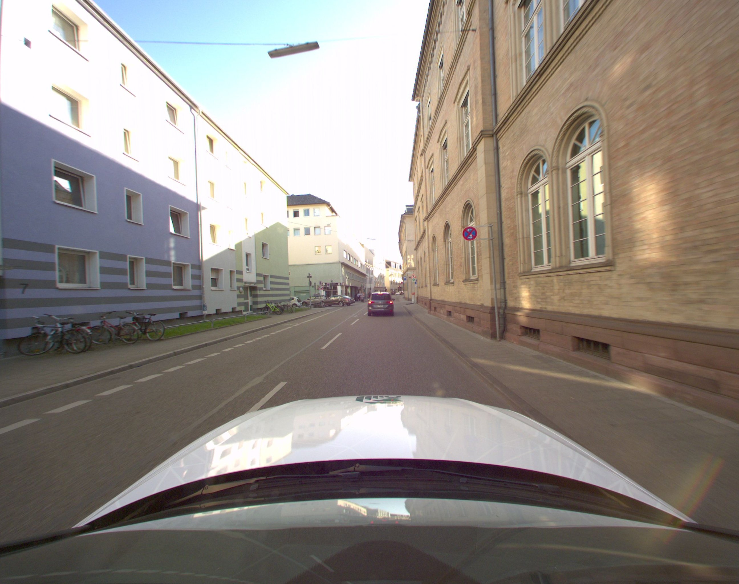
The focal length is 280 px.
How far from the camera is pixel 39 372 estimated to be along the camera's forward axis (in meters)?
5.98

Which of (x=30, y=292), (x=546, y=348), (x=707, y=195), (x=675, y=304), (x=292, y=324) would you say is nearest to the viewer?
(x=707, y=195)

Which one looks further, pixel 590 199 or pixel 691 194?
pixel 590 199

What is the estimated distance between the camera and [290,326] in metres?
14.1

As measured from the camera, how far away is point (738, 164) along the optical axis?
2777 millimetres

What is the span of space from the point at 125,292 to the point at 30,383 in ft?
23.0

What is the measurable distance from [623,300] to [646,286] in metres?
0.43

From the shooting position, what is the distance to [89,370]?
20.2 feet

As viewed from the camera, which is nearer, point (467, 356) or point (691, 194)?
point (691, 194)

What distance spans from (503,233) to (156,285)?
1451 cm

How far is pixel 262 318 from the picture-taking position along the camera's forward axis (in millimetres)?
18078

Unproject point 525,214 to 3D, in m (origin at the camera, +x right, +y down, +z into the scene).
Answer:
(3.79, -1.90, 6.97)

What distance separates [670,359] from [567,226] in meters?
3.01

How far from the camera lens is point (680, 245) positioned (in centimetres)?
334

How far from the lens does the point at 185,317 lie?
14570mm

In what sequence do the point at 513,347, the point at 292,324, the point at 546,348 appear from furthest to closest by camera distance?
the point at 292,324 → the point at 513,347 → the point at 546,348

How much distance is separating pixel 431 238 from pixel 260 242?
14.5 metres

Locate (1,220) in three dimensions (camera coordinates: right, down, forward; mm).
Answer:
(-10372, -1913, 7689)

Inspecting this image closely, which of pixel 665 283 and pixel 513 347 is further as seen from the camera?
pixel 513 347

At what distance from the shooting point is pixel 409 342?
8.51 m

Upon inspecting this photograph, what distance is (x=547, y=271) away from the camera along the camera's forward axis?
19.3 ft

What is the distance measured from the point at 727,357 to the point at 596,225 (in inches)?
108

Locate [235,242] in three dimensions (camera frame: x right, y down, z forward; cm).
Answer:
(-971, -329, 1928)
